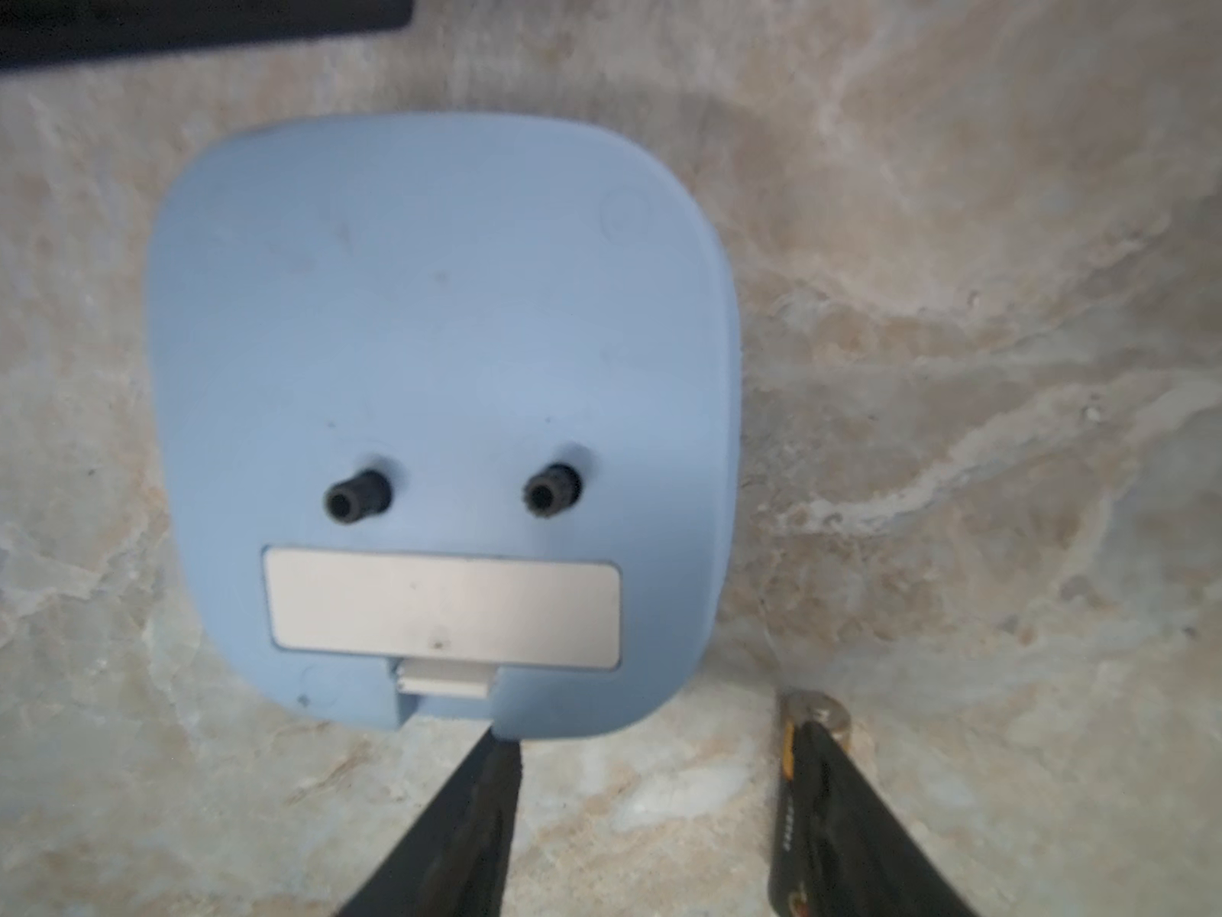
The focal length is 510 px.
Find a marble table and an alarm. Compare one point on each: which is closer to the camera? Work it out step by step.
Marble table: at (1073, 396), depth ≈ 10.8 cm
Alarm: at (439, 358), depth ≈ 7.6 cm
Comparison: 7.6 < 10.8
Answer: alarm
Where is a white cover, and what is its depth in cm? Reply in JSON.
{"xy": [439, 608], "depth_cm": 8.3}
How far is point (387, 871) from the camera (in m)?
0.062
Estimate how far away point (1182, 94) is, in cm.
9.8
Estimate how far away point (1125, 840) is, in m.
0.124
